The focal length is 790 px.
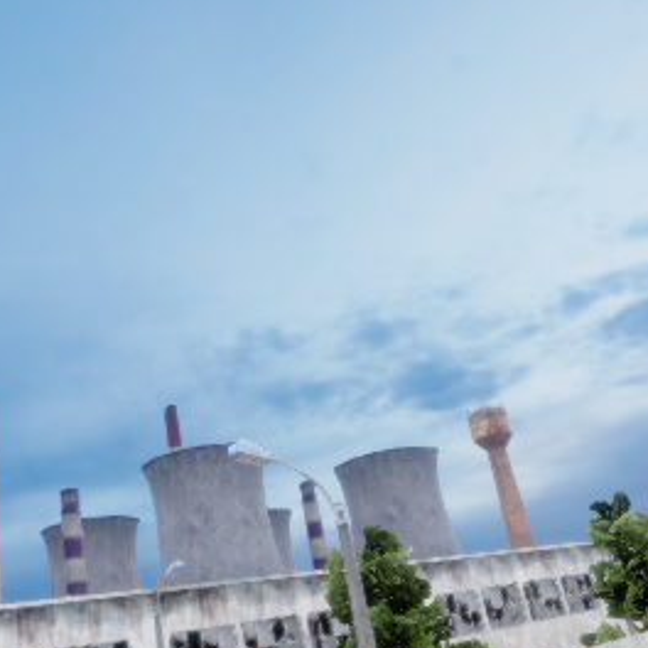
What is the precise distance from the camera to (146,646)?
34.9m

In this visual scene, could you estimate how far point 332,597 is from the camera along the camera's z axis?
2285 centimetres

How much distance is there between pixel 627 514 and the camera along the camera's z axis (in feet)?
104

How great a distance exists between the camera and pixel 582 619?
54513 mm

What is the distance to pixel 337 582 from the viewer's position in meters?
23.2

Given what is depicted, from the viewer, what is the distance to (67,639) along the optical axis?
32.9 metres

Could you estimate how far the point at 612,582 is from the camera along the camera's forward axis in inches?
1221

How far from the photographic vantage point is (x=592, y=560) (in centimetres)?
5788

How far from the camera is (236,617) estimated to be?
126 ft
